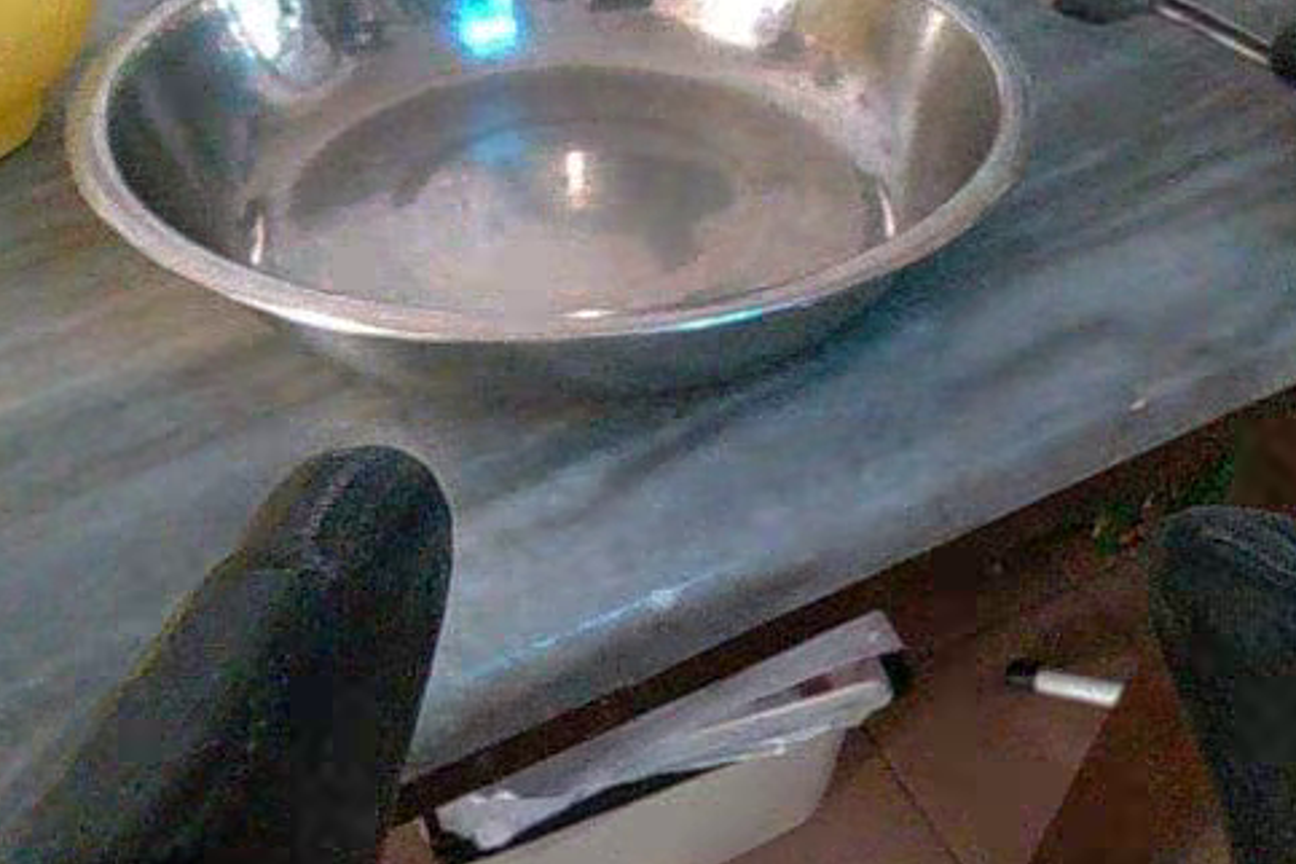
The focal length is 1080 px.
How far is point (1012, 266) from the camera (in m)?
0.21
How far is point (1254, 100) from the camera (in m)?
0.26
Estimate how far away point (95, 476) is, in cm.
16.1
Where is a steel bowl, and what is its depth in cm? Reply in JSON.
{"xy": [602, 146], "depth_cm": 23.0}
